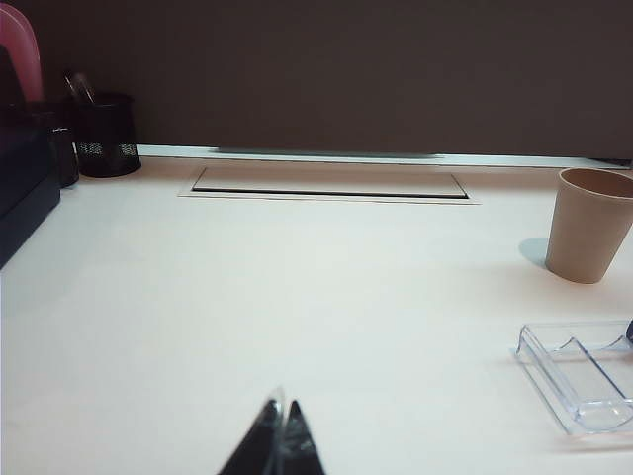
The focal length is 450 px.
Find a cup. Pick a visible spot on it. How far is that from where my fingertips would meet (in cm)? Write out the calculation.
Where the fingertips would meet: pixel (281, 418), depth ~ 9.5 cm
Cup: pixel (591, 220), depth ~ 38.8 cm
Ahead = object depth - fingertip depth = 38.8 - 9.5 = 29.3 cm
Right of the fingertips ~ 23.8 cm
Down from the fingertips ~ -5.4 cm
Straight-line distance = sqrt(ahead**2 + right**2 + down**2) = sqrt(29.3**2 + 23.8**2 + (-5.4)**2) = 38.1 cm
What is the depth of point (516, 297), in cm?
40.0
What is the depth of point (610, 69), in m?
0.638
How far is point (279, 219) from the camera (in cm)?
52.2
